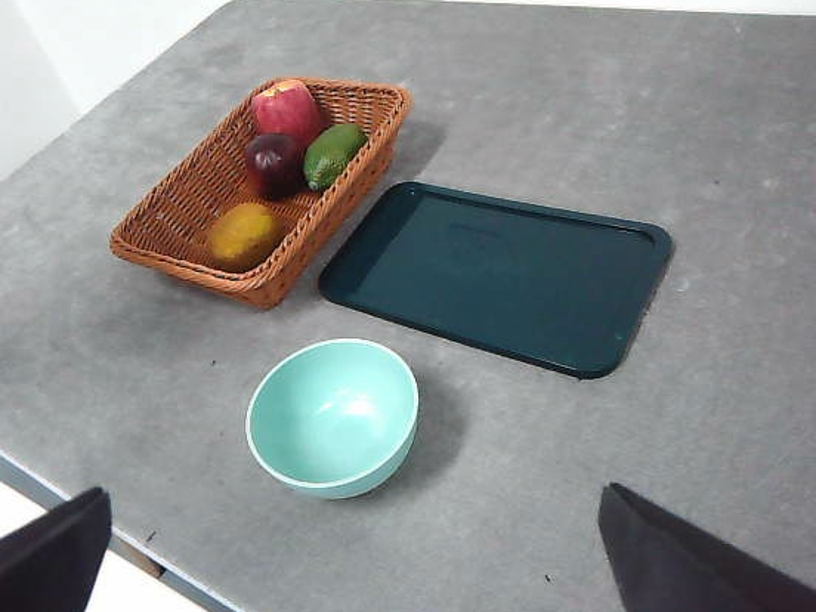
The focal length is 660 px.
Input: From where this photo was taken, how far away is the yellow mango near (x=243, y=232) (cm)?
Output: It's about 60.1 centimetres away.
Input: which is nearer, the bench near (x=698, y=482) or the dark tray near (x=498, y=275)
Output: The bench, I think.
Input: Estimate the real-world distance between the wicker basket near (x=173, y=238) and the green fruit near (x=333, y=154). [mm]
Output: 181 millimetres or so.
